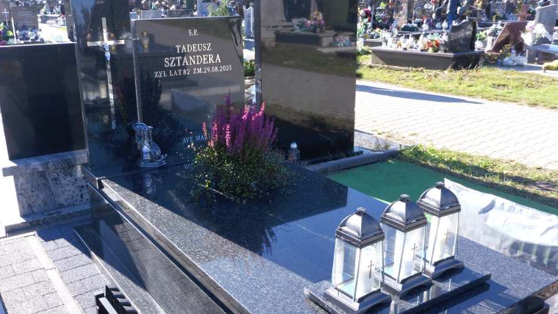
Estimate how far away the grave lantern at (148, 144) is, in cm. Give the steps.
Edge pixels: (143, 122), (150, 168)
Actual span ≈ 27.7 cm
Span in the image = √((150 − 143)² + (168 − 122)²) = 47 px
Focal length ≈ 530 px
Distance from the camera = focal length × actual span / span in the image = 530 × 27.7 / 47 = 312.4 cm
